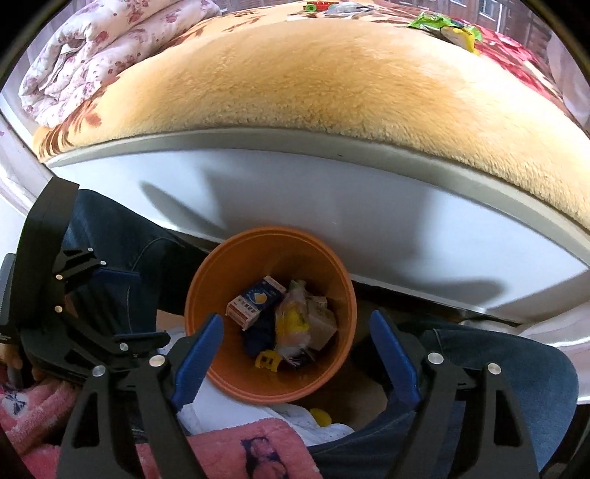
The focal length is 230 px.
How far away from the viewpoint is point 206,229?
19.08 inches

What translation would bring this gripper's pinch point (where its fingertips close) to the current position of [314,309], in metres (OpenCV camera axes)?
(0.030, 0.062, 0.275)

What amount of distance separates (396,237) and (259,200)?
0.179m

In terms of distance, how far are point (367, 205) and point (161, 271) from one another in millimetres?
293

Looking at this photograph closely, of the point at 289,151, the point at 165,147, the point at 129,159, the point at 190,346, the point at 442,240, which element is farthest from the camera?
the point at 129,159

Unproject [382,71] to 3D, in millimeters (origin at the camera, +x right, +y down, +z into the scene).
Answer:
(43, -94, 81)

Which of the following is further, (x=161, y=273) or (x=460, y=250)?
(x=161, y=273)

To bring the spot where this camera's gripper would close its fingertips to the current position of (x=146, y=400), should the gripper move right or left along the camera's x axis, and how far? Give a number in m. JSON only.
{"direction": "left", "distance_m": 0.048}

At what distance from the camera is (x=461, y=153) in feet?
0.296

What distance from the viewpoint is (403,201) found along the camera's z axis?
0.620ft

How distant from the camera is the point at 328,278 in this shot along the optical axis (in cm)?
36.3

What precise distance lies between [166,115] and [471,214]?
10.76 inches

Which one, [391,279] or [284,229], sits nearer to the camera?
[284,229]

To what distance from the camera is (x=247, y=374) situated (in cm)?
31.8

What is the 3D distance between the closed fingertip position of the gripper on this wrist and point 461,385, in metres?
0.095

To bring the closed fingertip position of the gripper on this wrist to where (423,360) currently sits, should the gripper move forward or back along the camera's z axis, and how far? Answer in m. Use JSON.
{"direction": "back", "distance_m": 0.060}

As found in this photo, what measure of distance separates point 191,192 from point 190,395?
0.328 meters

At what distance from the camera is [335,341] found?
0.357m

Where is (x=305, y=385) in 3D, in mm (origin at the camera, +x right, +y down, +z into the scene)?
(10, 167, 257)

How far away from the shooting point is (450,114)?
0.079m

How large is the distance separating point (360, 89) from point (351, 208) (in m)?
0.152

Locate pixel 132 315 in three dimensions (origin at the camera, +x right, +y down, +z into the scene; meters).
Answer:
(-0.220, 0.081, 0.235)

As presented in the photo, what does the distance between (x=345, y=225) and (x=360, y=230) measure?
0.019m

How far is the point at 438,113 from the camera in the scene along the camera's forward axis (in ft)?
0.267

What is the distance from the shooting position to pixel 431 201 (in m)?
0.171

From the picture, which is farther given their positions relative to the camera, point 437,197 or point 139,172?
point 139,172

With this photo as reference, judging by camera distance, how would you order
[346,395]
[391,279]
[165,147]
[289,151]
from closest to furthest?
[289,151] < [165,147] < [391,279] < [346,395]
